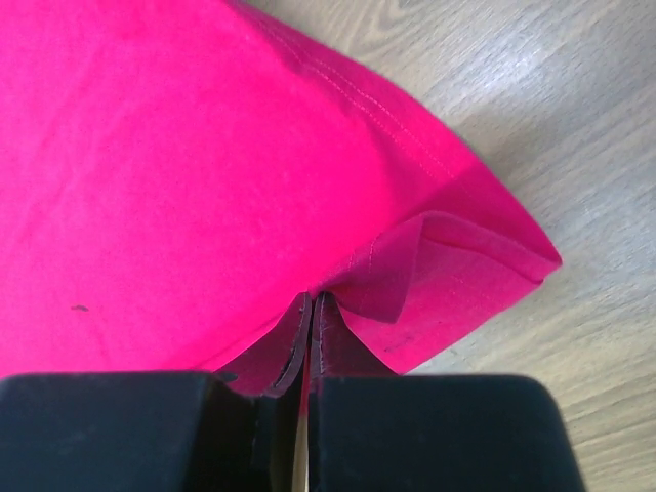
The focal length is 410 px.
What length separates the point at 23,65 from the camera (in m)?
0.26

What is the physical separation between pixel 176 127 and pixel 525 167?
185mm

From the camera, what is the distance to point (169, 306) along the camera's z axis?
0.894 ft

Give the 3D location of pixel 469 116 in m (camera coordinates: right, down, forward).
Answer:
(0.062, -0.059, 0.178)

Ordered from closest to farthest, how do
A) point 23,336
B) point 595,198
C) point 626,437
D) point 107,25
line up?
1. point 595,198
2. point 626,437
3. point 107,25
4. point 23,336

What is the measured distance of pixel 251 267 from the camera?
240 mm

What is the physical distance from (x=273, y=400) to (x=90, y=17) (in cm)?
27.6

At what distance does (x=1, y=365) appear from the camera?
1.202 feet

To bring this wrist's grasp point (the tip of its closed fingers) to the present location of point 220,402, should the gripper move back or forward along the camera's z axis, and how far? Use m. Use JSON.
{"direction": "back", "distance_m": 0.113}

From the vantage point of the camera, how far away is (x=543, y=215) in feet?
0.58

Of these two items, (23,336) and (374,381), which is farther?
(23,336)

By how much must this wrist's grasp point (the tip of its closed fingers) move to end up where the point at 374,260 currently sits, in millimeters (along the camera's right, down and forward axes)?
(25, -14, 31)

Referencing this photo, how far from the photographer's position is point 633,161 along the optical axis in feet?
0.53

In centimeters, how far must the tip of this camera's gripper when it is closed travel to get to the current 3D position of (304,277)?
8.0

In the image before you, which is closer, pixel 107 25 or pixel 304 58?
pixel 304 58

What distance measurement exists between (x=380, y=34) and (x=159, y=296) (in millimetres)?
210

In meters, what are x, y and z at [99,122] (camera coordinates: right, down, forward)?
(-0.145, -0.079, 0.252)

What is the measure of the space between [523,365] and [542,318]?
0.089 ft

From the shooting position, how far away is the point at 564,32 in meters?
0.16

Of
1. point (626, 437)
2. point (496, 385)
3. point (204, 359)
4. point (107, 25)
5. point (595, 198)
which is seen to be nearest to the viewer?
point (496, 385)

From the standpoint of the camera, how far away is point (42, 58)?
0.26m

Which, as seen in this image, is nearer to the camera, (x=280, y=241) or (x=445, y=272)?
(x=445, y=272)

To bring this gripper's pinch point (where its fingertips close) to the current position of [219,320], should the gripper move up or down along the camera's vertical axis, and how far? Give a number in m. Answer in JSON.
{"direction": "down", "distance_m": 0.027}

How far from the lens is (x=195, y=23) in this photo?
21.1 centimetres

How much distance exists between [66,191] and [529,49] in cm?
29.1

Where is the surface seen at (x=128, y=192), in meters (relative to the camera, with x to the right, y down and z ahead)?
(-0.129, -0.036, 0.258)

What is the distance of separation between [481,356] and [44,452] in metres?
0.20
